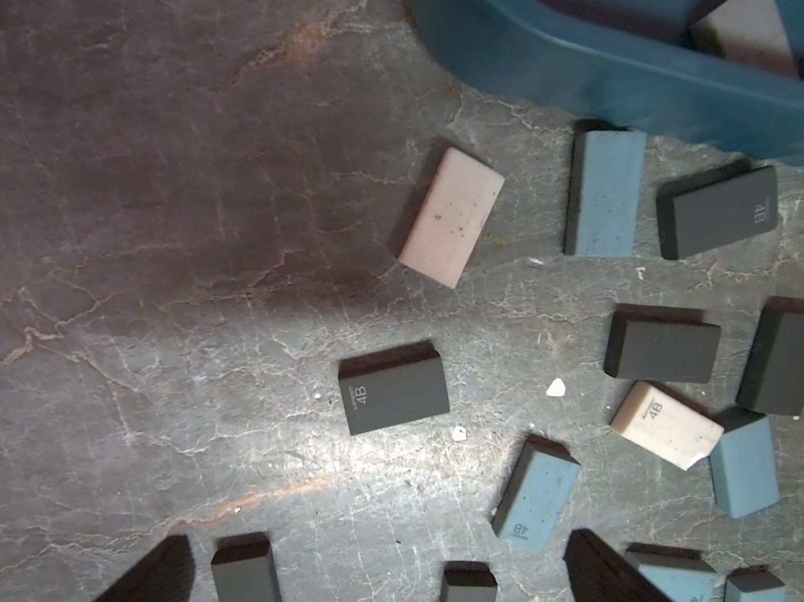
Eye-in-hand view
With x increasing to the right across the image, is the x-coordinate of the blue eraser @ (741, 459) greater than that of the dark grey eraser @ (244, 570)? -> yes
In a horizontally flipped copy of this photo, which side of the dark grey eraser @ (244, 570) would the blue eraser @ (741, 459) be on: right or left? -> left
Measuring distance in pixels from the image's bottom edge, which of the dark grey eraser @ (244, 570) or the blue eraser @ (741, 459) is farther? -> the blue eraser
